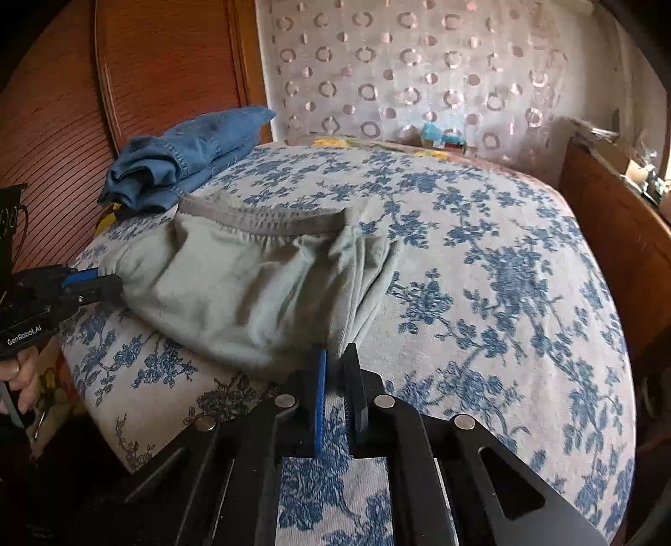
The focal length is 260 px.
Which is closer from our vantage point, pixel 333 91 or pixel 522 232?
pixel 522 232

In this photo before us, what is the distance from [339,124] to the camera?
1741 mm

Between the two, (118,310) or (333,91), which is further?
(333,91)

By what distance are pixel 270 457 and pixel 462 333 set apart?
5.08 inches

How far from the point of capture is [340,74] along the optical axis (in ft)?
4.674

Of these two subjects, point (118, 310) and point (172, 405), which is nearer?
point (172, 405)

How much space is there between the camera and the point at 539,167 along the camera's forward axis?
1.280 metres

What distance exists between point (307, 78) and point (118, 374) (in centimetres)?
215.5

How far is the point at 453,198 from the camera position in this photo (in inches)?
10.55

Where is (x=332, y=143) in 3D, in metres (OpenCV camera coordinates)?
(-0.005, -0.709, 1.148)

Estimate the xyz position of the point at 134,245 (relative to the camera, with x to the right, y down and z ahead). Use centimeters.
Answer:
(-16.2, -3.5, 16.7)

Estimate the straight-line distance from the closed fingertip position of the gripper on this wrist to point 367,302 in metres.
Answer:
0.046

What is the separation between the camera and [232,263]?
0.594 feet

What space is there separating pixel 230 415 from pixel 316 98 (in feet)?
7.026

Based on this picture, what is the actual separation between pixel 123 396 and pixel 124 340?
0.172ft

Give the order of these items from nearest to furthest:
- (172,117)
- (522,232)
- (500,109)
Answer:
1. (522,232)
2. (172,117)
3. (500,109)

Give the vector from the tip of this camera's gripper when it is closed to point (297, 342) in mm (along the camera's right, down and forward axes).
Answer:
(-21, -7, 13)

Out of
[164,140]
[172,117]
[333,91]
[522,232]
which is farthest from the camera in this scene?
[333,91]

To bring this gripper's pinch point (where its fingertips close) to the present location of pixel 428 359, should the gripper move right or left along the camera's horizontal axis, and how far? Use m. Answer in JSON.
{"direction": "right", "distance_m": 0.051}

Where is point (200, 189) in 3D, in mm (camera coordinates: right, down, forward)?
(-187, -139, 316)

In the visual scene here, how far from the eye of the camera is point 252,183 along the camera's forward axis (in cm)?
31.9

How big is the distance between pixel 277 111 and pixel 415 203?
2.147 m

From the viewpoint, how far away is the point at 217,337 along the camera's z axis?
14.3 centimetres

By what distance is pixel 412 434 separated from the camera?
0.063 meters

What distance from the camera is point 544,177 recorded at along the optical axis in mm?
1294

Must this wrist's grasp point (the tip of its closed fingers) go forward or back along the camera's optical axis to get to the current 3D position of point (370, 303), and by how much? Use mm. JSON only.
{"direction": "forward", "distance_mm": 30}

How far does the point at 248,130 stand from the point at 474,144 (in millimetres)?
1731
